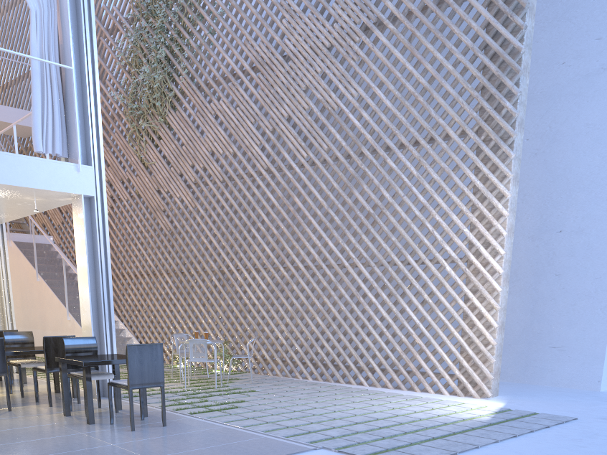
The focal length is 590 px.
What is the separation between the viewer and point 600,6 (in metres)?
4.86

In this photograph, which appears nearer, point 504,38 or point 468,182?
point 504,38

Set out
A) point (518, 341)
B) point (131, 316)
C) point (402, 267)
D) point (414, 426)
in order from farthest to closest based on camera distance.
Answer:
point (131, 316)
point (518, 341)
point (402, 267)
point (414, 426)

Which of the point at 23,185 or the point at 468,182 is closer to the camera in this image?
the point at 23,185

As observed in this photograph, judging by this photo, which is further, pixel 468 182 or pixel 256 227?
pixel 256 227

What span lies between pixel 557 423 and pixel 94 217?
9.66ft

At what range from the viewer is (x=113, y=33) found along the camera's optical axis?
23.2 feet

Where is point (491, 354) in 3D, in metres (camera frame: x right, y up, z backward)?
(1.27, -0.81, -3.98)

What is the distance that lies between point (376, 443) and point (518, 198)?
3.08 m

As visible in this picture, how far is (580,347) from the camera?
14.7ft

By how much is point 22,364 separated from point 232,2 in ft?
11.2

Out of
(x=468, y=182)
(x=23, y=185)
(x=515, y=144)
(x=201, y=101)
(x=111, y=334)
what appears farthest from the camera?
(x=201, y=101)

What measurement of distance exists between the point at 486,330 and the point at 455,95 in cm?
147

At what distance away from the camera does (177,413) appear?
10.6 feet

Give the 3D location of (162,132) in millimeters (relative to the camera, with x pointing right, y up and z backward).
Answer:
(-1329, 822, -6237)

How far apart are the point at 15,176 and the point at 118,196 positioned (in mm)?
3274

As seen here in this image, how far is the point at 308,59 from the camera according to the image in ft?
16.9

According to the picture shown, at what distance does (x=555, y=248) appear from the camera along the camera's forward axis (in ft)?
15.6

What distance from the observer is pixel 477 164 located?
4.16 meters

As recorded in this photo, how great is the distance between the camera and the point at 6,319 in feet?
16.7

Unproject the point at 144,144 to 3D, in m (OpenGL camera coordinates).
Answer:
(-1.54, 0.74, -6.36)

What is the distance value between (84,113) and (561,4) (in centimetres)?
338

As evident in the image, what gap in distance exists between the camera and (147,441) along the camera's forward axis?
246 centimetres
